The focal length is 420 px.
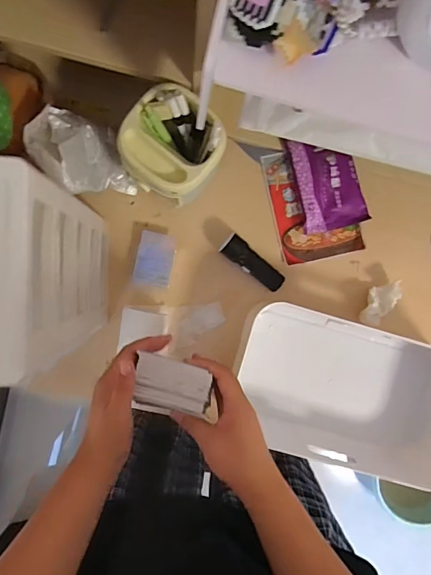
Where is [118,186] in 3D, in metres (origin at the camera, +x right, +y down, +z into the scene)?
(-0.128, -0.133, 0.558)

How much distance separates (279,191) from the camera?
589 millimetres

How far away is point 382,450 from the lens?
0.588 meters

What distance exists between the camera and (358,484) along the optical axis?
4.486ft

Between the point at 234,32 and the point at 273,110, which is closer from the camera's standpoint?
the point at 234,32

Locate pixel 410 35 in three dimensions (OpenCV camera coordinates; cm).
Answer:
(13.4, -17.3, 29.1)

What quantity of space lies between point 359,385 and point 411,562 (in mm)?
1128

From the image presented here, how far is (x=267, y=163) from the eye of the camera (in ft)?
1.943

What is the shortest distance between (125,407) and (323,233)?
0.360 metres

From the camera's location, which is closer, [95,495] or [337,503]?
[95,495]

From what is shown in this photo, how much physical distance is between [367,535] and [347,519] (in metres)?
0.072

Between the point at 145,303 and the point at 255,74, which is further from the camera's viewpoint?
the point at 145,303

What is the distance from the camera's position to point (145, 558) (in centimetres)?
43.3

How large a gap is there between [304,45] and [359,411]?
0.476 meters

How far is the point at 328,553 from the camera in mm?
354

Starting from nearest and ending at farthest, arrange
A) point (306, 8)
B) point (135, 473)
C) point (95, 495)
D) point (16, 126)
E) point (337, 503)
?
1. point (306, 8)
2. point (95, 495)
3. point (16, 126)
4. point (135, 473)
5. point (337, 503)

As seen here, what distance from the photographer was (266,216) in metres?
0.592

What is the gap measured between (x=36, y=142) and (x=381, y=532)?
1478 millimetres

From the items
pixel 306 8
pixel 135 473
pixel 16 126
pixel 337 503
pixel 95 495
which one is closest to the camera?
pixel 306 8

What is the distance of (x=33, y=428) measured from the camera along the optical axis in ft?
4.204

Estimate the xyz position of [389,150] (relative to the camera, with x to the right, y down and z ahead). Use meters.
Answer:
(0.170, -0.133, 0.412)

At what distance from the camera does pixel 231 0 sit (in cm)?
28.6

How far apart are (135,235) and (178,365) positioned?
230 mm
